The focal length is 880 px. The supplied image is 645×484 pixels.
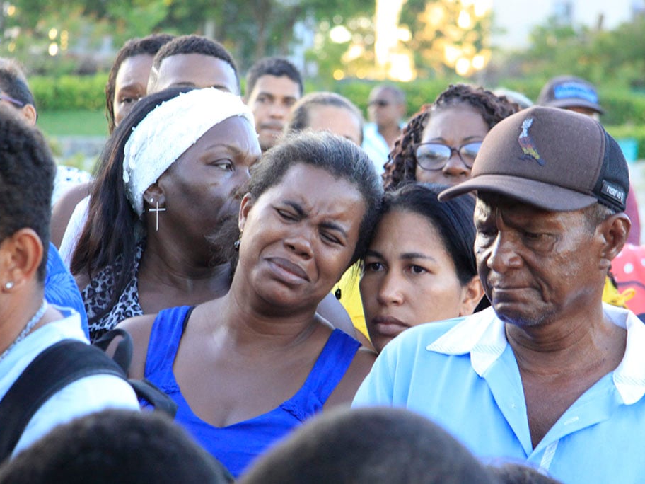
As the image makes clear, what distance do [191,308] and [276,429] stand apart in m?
0.65

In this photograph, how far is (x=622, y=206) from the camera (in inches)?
97.2

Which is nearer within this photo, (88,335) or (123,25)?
(88,335)

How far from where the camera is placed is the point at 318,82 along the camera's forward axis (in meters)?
28.1

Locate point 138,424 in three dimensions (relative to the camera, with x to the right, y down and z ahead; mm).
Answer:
(-245, 243, 1167)

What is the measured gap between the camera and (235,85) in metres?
4.96

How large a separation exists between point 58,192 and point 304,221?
2.00 metres

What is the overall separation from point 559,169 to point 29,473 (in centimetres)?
170

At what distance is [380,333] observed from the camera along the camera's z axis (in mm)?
3163

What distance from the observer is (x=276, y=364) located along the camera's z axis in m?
2.91

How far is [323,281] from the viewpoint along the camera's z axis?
2.92 metres

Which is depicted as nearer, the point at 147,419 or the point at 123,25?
the point at 147,419

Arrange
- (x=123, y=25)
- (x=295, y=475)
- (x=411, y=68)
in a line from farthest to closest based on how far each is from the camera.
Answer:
(x=411, y=68) > (x=123, y=25) > (x=295, y=475)

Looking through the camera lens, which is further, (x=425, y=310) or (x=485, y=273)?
(x=425, y=310)

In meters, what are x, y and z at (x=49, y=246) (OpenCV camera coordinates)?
(-0.68, 0.01, 2.19)

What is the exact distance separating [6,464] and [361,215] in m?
1.98

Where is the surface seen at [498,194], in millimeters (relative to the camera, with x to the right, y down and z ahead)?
(479, -130, 2418)

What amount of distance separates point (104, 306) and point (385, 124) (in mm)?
9247

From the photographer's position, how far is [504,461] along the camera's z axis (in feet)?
5.42

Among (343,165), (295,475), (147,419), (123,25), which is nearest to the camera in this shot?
(295,475)

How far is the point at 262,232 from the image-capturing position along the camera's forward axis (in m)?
2.91

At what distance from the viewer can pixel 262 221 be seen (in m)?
2.94

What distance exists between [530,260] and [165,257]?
165cm
